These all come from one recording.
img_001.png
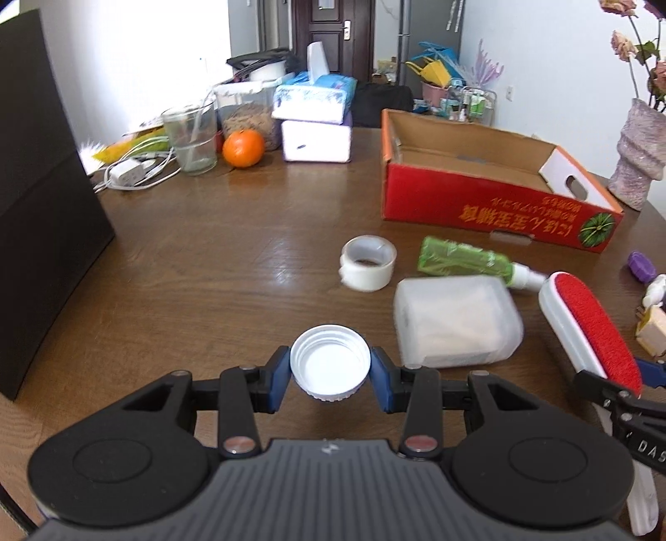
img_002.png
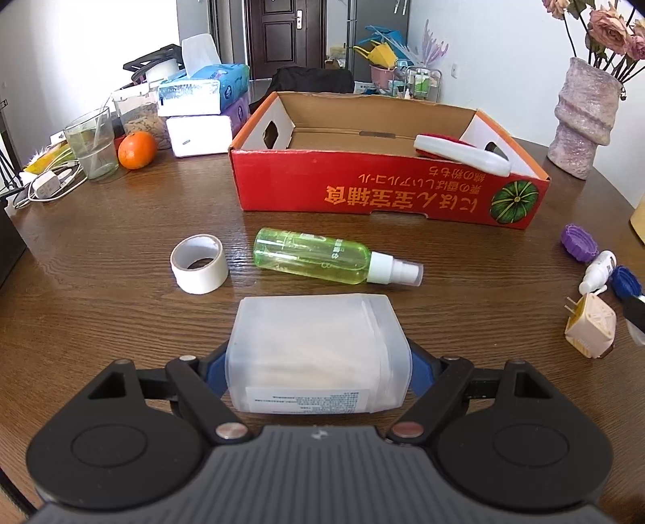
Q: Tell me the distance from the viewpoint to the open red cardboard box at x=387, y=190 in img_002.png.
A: About 26.8 cm
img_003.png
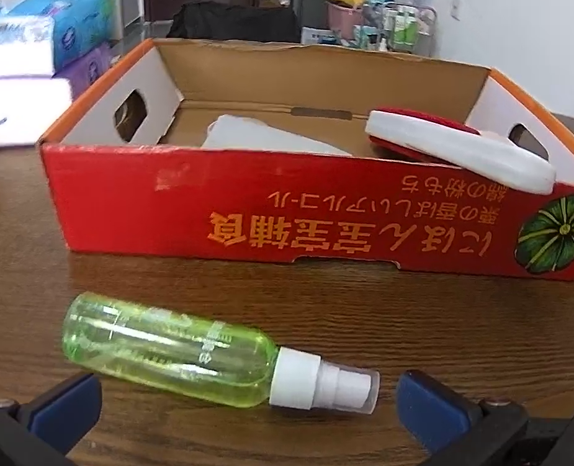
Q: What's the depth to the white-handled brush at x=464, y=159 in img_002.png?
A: About 23.0 cm
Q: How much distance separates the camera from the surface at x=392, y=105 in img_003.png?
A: About 42.3 cm
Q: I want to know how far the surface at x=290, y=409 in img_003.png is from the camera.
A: About 18.1 cm
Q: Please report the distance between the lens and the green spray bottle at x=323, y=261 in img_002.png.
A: About 21.7 cm
